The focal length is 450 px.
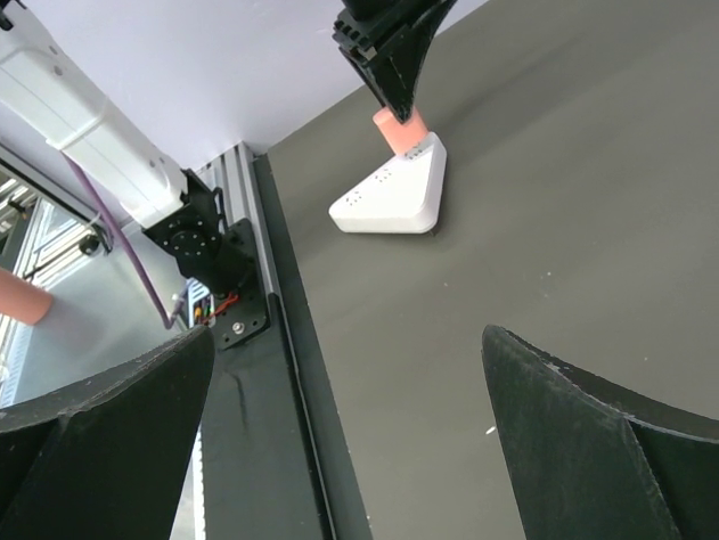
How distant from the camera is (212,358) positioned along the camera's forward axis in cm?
14.8

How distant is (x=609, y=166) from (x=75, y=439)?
45.7 centimetres

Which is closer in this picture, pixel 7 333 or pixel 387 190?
pixel 387 190

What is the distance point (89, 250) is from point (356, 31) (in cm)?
65.2

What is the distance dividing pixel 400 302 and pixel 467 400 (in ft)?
0.394

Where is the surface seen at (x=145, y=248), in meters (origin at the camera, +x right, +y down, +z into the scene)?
(-0.352, -0.035, 0.731)

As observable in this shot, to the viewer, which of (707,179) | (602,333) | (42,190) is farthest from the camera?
(42,190)

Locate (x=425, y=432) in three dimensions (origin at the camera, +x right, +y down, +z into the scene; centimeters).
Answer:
(5.4, 13.3, 36.3)

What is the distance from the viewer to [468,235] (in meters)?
0.447

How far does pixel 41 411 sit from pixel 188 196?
0.412m

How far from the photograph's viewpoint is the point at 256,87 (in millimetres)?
731

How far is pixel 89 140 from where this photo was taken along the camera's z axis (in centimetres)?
38.8

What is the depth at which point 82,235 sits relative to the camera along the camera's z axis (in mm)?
869

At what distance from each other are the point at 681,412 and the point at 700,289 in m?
0.311

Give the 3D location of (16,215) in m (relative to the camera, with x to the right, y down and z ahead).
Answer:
(-0.878, -0.139, 1.130)

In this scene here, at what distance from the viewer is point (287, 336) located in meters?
0.498

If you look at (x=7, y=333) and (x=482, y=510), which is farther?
(x=7, y=333)

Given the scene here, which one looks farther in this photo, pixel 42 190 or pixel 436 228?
pixel 42 190

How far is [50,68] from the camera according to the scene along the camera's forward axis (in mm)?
351

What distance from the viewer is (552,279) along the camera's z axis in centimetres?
38.1

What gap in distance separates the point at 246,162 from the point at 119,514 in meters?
0.695

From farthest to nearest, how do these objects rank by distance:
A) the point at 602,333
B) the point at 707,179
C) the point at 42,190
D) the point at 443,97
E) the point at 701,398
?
the point at 42,190, the point at 443,97, the point at 707,179, the point at 602,333, the point at 701,398

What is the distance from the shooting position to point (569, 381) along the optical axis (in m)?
0.096
